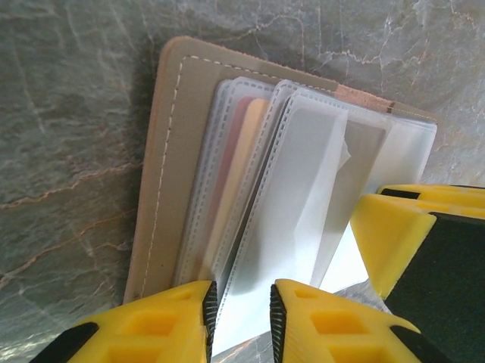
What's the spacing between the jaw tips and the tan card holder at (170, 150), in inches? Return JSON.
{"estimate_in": 2.0}

